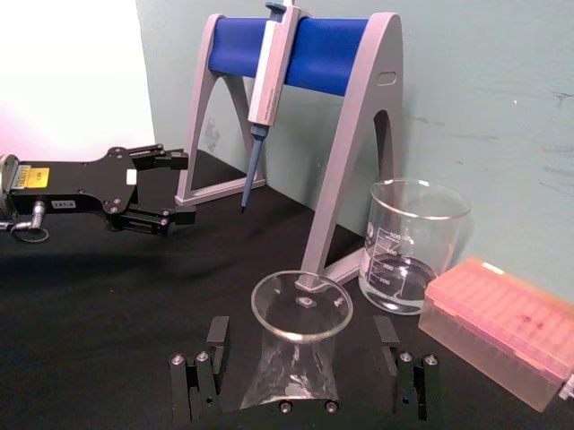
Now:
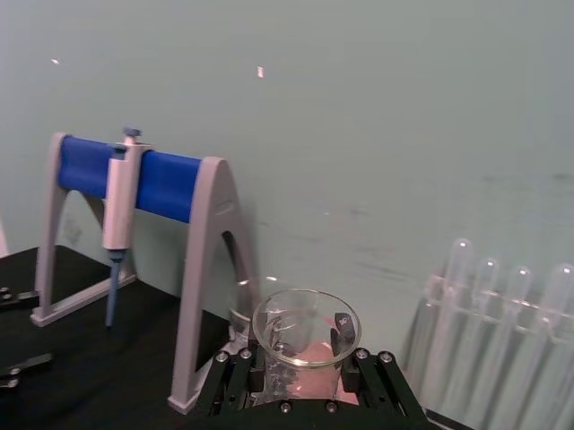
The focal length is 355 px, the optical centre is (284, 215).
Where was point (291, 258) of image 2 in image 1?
[448, 162]
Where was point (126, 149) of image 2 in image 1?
[285, 9]
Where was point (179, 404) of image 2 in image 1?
[306, 287]
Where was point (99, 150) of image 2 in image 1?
[252, 25]
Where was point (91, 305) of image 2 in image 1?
[226, 198]
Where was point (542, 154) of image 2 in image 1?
out of view
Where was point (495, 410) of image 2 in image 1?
out of view
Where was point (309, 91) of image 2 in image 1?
out of view
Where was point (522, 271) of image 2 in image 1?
out of view
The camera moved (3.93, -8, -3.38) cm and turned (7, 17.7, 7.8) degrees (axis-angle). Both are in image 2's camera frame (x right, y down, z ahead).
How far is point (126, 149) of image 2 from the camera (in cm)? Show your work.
Same point in image 1: (285, 9)
Lens distortion: small
With the camera's turn undone = (285, 9) rotated by (-7, -17.7, -7.8) degrees = (150, 63)
Disparity in y = 63 - 149 = -86 px
Pixels from centre = 63 - 215 = -152 px
Depth = (focal length * move down - pixels from centre * move ahead) / disparity = (355 * (-8) - (-152) * (-3.38)) / (-86) = (-2840 - 513.76) / (-86) = -3353.76 / (-86) = 39.0 cm
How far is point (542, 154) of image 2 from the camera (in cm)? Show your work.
Same point in image 1: out of view, so can't triangulate
Depth by eye ≈ 28.7 cm
